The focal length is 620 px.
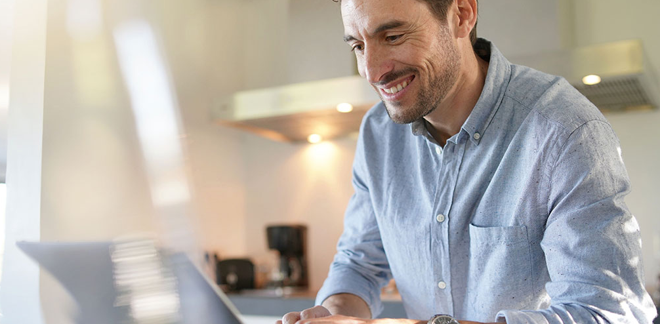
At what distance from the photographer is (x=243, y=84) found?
3.55 m

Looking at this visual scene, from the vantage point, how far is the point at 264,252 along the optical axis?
348cm

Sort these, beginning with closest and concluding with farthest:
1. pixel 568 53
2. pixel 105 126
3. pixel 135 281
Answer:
pixel 135 281
pixel 105 126
pixel 568 53

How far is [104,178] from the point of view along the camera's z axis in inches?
50.4

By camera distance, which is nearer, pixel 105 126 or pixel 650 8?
pixel 105 126

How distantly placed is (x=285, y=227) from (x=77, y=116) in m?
2.06

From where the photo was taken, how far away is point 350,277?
1090 mm

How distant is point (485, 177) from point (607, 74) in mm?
1406

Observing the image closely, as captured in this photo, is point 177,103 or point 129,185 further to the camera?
point 177,103

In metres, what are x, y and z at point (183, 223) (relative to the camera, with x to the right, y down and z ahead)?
(-0.61, 0.26, 2.57)

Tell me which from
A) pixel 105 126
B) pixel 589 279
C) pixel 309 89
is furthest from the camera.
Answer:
pixel 309 89

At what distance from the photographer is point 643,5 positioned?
2692mm

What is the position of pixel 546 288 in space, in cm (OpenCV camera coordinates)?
(28, 16, 81)

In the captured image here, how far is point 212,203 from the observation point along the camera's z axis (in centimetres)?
327

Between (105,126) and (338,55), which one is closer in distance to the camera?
(105,126)

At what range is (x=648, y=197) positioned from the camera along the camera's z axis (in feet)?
8.61

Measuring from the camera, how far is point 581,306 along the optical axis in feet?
2.42

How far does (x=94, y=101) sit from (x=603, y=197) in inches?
41.4

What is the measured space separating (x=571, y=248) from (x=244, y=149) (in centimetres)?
289

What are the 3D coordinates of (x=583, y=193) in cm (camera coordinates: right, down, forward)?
(32, 4, 79)

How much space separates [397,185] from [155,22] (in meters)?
1.77

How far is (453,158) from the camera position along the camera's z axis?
3.35 ft

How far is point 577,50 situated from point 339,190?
4.75 ft
